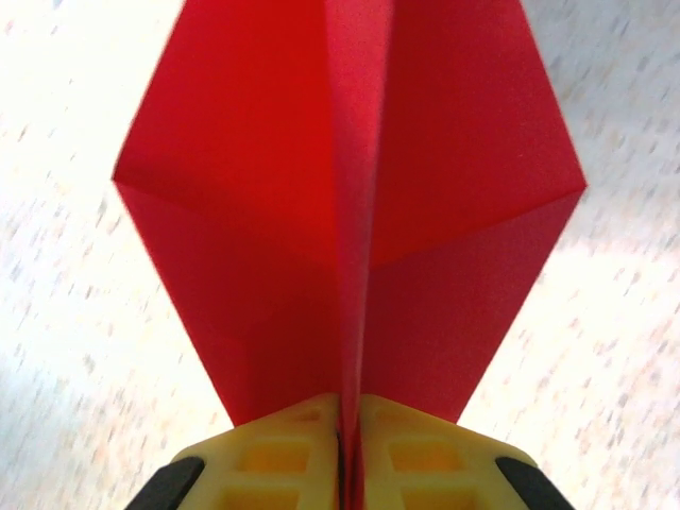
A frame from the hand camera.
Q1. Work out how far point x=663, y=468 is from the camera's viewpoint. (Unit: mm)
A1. About 148 mm from the camera.

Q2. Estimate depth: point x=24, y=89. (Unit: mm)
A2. Maybe 176 mm.

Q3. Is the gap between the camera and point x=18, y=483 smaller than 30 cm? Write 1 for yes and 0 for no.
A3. 1

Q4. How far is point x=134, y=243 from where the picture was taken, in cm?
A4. It's about 17.7 cm away.

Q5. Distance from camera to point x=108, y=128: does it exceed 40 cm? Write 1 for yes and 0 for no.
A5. 0

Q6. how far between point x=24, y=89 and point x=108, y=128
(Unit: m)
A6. 0.043 m

